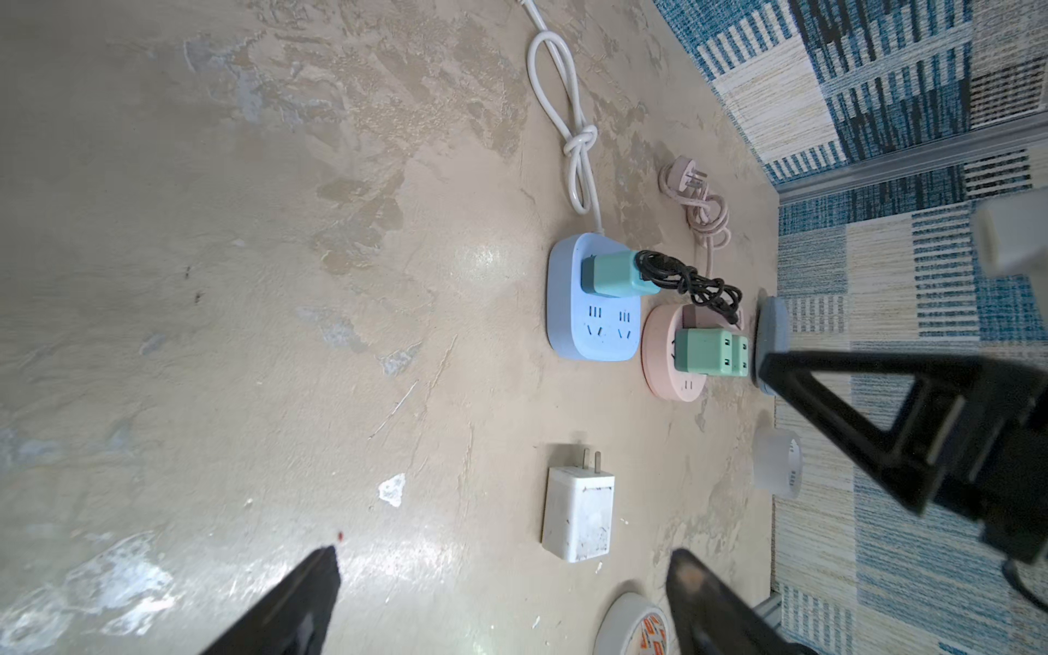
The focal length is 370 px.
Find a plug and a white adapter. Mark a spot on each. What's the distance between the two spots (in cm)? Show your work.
Plug: pixel (609, 271), depth ≈ 26.7 cm
White adapter: pixel (580, 489), depth ≈ 27.6 cm
Gap in the image plane ≈ 15.4 cm
Depth gap = 27.6 - 26.7 = 0.9 cm
Straight-line distance = √(gap in the image plane² + depth gap²) = √(15.4² + 0.9²) = 15.4 cm
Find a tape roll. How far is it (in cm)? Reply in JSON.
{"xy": [631, 617], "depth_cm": 33.0}
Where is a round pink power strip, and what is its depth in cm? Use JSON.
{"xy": [674, 385], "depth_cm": 38.0}
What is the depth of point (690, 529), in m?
0.449
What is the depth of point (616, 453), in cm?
35.9
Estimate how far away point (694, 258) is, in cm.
48.7
